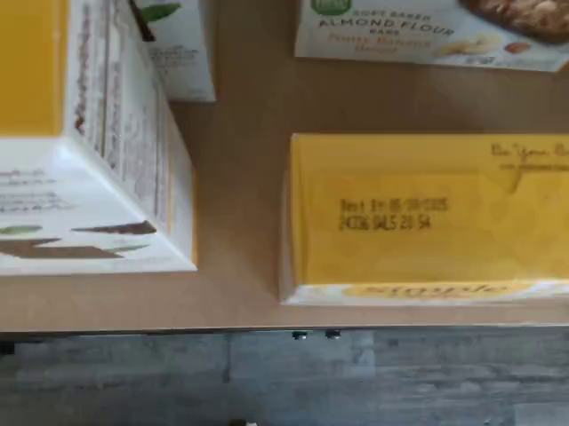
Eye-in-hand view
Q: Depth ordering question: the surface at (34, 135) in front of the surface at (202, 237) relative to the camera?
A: Yes
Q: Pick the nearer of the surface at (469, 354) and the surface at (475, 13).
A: The surface at (475, 13) is the nearer one.
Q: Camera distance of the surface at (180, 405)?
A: About 95.6 cm.
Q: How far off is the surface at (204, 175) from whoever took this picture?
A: The camera is 28.8 cm from the surface at (204, 175).
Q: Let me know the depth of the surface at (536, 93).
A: It's 31.2 cm away.
